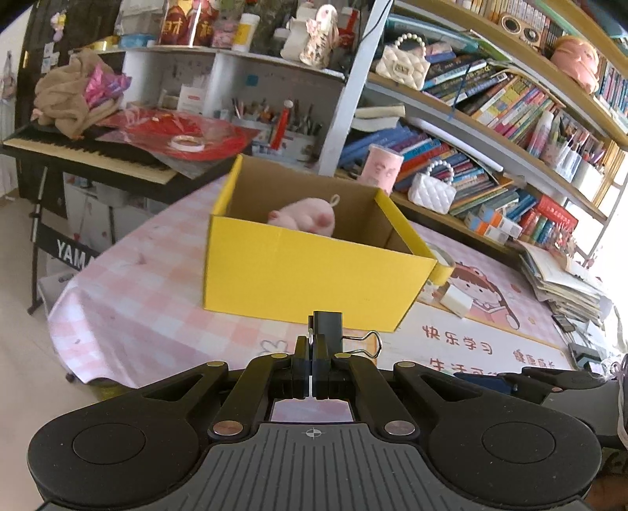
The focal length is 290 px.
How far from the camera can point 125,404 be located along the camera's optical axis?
0.061 meters

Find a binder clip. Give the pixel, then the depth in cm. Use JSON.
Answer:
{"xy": [329, 330], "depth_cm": 13.4}

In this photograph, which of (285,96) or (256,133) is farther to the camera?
(285,96)

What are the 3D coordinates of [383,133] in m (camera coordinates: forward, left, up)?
(0.739, -0.189, 0.385)

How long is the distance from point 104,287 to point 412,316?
41.7 centimetres

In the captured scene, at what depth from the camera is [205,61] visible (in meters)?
0.854

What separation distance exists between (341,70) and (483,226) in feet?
1.976

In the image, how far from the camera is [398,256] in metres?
0.292

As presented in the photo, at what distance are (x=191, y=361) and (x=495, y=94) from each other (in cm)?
92.7

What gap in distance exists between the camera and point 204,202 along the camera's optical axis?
19.92 inches

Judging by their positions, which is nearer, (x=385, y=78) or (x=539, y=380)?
(x=539, y=380)

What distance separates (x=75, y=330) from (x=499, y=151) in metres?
1.134

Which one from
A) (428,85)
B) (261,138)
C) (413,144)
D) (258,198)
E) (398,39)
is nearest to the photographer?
(258,198)

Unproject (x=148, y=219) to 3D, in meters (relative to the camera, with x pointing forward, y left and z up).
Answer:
(1.005, 0.655, 0.205)

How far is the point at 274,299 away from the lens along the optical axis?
0.309 metres

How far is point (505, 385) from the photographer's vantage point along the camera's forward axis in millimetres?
178

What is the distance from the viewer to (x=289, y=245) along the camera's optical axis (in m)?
0.269

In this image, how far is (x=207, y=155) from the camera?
572 mm
